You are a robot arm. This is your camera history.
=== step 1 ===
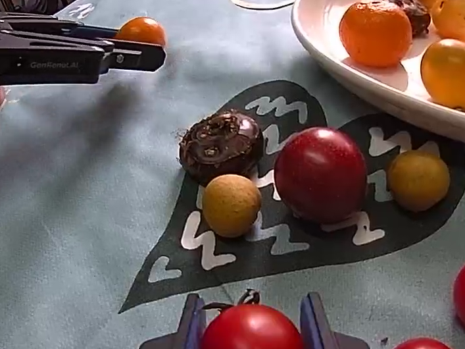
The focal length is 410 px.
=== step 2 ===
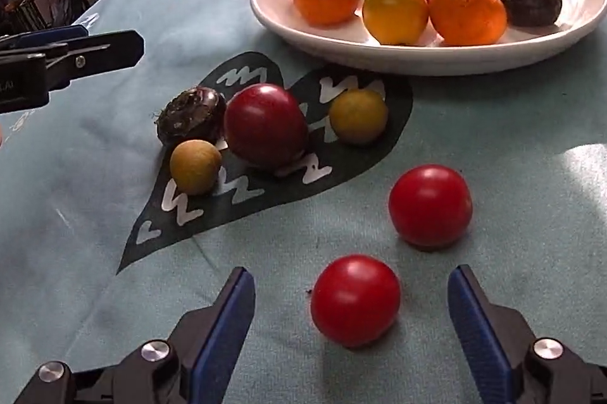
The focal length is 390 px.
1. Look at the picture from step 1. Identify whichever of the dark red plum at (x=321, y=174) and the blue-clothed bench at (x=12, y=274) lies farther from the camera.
the blue-clothed bench
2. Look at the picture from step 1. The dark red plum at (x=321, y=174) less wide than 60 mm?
yes
